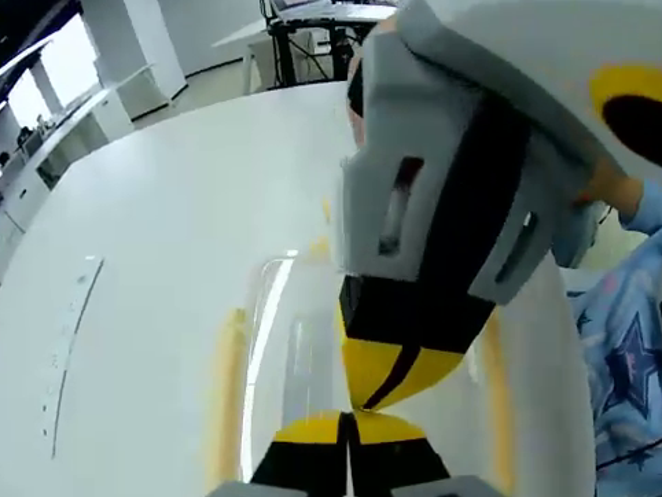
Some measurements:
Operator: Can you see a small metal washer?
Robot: no
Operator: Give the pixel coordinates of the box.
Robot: (274,346)
